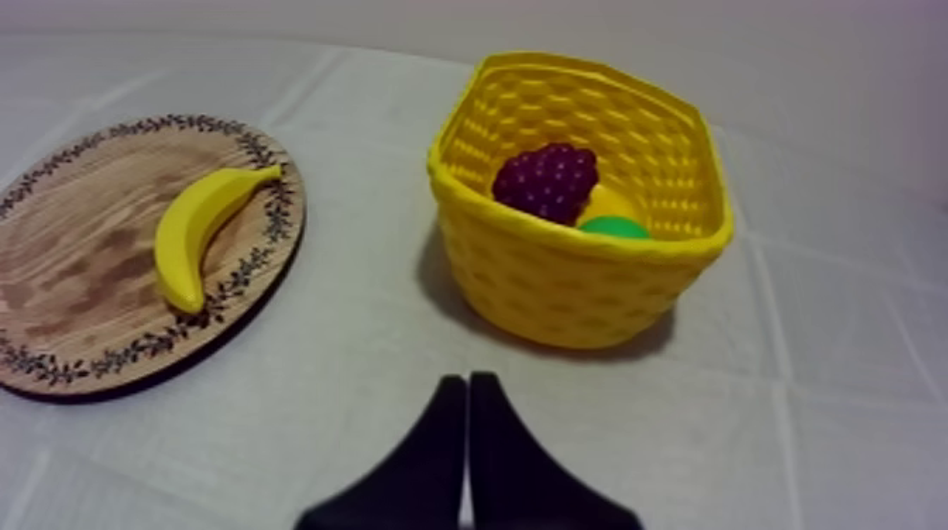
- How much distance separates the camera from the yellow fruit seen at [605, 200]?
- 44.9 cm, roughly.
